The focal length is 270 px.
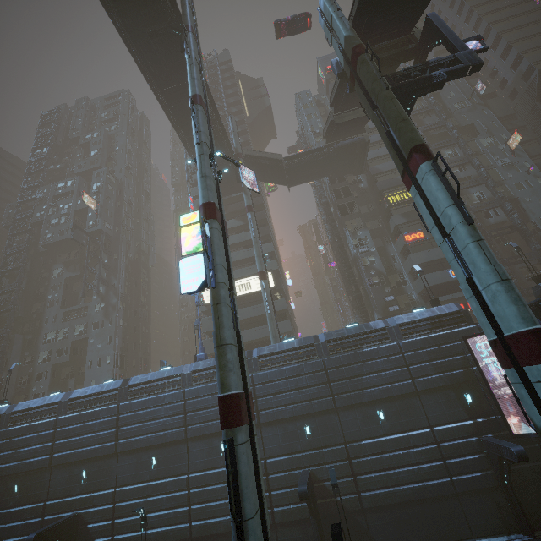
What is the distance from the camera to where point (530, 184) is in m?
37.8

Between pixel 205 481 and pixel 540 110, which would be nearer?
pixel 205 481

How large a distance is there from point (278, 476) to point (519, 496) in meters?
15.1

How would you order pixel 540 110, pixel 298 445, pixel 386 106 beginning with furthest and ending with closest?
1. pixel 540 110
2. pixel 298 445
3. pixel 386 106

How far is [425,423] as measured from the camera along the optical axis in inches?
750

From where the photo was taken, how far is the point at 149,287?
58.1m

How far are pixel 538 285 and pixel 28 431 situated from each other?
149 feet

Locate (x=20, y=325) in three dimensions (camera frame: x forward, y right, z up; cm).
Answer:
(4703, -4343, -948)

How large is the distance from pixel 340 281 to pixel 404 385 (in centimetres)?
3535

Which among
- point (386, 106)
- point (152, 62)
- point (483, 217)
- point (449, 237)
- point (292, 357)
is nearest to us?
point (449, 237)

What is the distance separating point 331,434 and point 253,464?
12.5 metres

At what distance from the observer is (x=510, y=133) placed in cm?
4378

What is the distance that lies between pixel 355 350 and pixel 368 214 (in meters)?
25.0

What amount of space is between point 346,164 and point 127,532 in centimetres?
4524

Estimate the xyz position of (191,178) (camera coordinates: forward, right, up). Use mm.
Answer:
(48156, -14071, 16328)

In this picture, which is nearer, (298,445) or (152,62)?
(298,445)

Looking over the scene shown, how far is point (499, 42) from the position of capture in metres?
44.8

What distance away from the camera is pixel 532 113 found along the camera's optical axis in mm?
41969

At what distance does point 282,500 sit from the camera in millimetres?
18625

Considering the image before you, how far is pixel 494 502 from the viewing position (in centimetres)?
1684

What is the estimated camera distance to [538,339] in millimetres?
8898

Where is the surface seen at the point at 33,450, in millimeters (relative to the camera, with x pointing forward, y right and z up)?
(23094, -20243, -15408)

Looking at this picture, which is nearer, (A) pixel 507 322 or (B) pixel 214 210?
(A) pixel 507 322
